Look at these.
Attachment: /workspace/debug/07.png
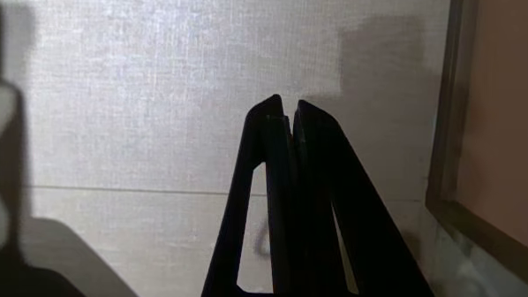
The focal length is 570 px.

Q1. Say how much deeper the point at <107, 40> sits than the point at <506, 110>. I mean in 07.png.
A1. Close to 0.094 meters.

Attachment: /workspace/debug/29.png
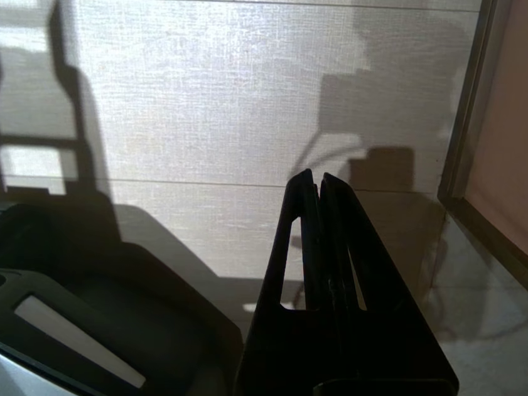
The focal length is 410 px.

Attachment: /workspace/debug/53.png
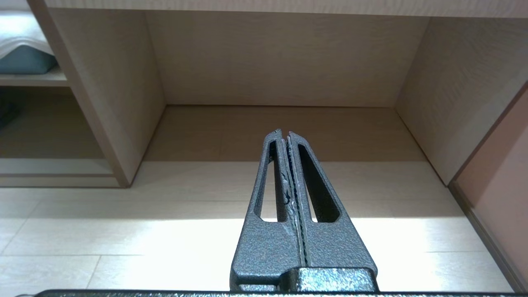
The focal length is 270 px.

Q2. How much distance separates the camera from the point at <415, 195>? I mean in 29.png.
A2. Around 0.473 meters.

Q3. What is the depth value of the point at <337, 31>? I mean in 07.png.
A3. Looks like 0.537 meters.

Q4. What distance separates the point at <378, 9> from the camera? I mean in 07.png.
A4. 0.534 meters from the camera.

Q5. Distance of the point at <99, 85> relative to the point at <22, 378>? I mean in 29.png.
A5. 0.298 meters

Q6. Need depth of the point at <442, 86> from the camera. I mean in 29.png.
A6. It's about 0.426 meters away.

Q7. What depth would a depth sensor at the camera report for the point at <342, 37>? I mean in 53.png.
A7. The camera is 1.120 meters from the point at <342, 37>.

